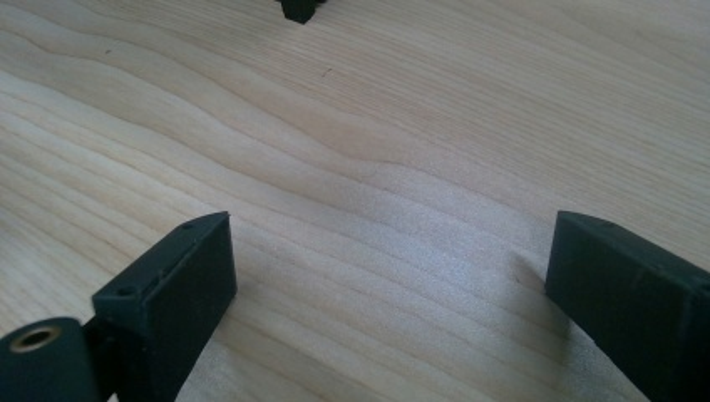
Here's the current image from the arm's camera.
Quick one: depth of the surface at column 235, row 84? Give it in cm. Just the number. 9.3
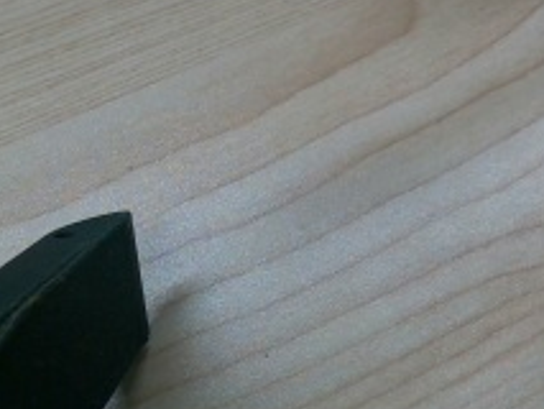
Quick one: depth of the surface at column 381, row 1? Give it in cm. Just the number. 15.3
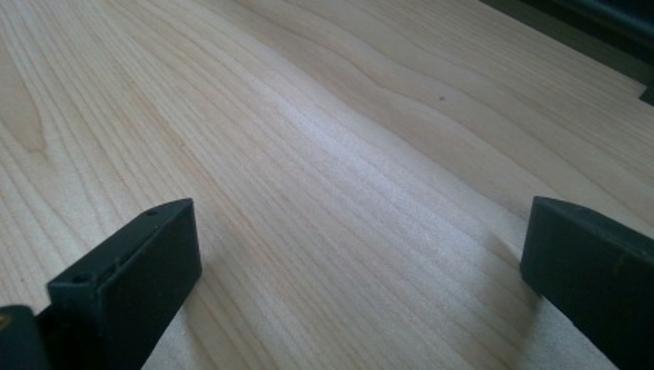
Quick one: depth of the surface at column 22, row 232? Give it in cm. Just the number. 11.1
